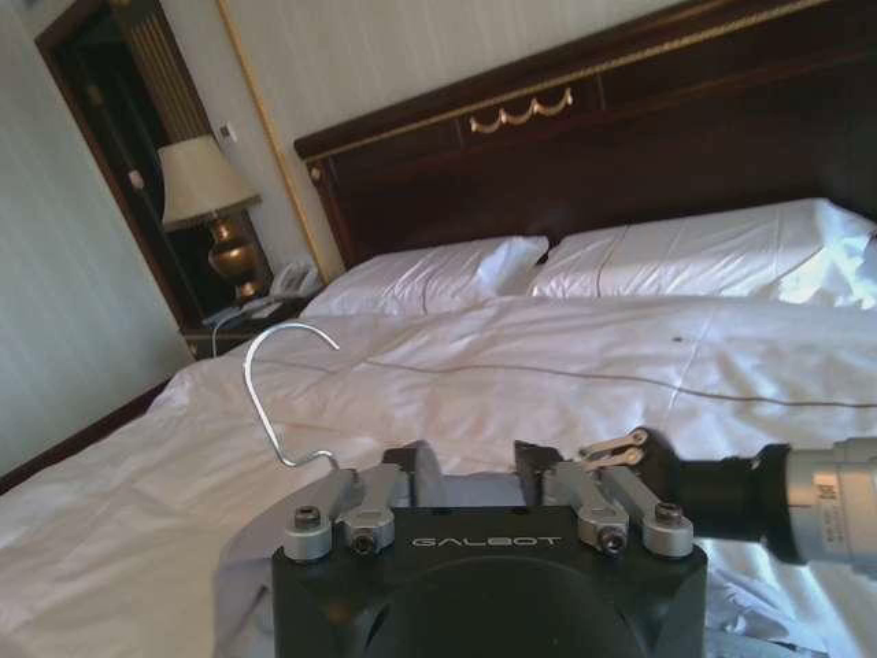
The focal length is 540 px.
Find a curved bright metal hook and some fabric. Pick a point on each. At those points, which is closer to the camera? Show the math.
Curved bright metal hook: at (303, 459), depth ≈ 98.7 cm
Fabric: at (452, 277), depth ≈ 165.8 cm
Depths: 98.7 < 165.8
Closer: curved bright metal hook
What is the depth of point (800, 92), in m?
1.273
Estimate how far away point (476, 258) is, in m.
1.712
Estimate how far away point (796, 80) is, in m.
1.266
